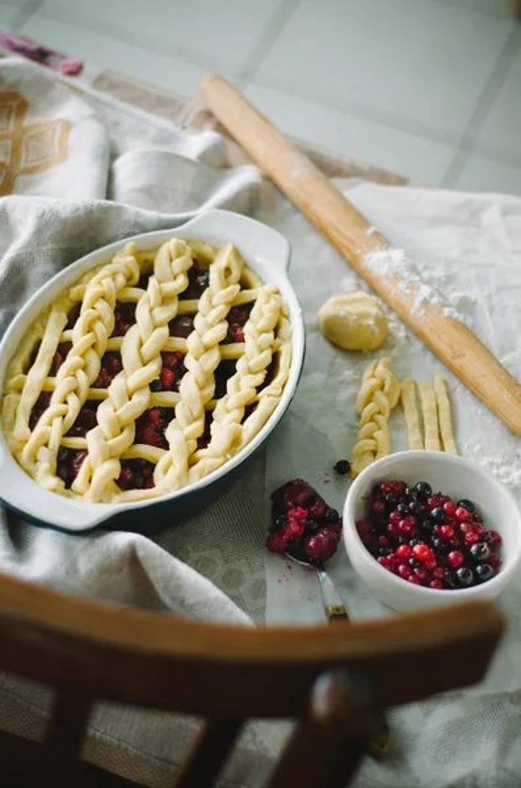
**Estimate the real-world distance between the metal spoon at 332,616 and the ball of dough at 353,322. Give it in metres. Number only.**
0.247

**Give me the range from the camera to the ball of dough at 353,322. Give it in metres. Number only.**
1.003

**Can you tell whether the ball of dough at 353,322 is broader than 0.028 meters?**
yep

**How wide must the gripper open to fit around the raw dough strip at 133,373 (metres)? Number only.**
0.022

